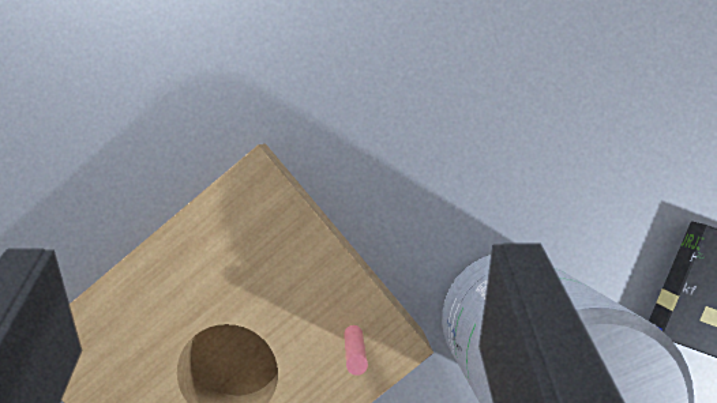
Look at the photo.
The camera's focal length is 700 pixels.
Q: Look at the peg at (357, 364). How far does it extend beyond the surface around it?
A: 4.2 cm
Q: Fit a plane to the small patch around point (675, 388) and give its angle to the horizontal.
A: 0 degrees
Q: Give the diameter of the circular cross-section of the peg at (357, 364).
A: 0.8 cm
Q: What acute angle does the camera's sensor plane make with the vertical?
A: 84 degrees
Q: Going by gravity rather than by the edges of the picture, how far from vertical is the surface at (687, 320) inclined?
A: 90 degrees
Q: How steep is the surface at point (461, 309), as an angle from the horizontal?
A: 90 degrees
